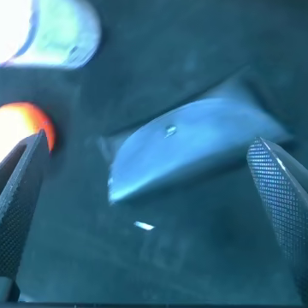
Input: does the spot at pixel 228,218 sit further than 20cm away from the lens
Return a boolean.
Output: True
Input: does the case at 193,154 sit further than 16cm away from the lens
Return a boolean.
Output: True
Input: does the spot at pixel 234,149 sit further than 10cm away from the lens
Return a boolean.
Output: True
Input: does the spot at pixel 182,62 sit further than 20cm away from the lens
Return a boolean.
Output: True
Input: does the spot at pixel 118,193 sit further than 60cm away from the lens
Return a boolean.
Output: False
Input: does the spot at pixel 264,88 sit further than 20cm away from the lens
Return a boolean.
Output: True
